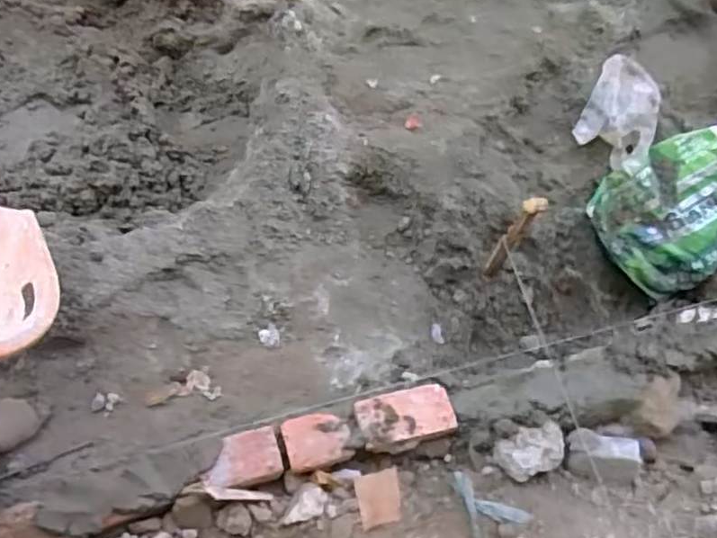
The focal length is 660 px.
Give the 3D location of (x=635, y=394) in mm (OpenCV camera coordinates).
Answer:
(462, 215, 1147)

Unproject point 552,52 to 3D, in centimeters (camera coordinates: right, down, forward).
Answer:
(42.2, -47.3, 154.8)

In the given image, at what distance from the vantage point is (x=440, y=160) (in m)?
1.38

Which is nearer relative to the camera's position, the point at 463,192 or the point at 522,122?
the point at 463,192

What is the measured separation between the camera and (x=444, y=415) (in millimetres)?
1109

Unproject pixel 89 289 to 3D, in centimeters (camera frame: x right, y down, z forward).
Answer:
(-51.0, 4.0, 121.3)

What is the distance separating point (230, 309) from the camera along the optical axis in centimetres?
127.4

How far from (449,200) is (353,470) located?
57.2 centimetres

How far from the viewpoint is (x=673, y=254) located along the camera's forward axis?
1.42 m

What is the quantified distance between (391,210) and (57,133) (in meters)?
0.79

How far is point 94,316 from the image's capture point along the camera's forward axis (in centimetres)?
122.1

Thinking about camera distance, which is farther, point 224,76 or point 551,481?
point 224,76

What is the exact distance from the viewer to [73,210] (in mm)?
1299

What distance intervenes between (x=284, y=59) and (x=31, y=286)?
80.3cm

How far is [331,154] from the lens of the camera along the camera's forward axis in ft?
4.41

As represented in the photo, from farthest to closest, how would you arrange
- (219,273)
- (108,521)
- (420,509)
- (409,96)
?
(409,96)
(219,273)
(420,509)
(108,521)

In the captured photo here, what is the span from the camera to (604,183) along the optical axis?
4.609 ft

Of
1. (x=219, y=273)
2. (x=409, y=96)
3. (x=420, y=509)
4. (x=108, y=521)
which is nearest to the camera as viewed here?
(x=108, y=521)

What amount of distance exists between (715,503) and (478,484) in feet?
1.25

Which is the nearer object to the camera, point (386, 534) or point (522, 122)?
point (386, 534)

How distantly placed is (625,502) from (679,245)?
551 millimetres

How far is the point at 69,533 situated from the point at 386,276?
2.430 feet

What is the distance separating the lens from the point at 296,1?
1466 millimetres
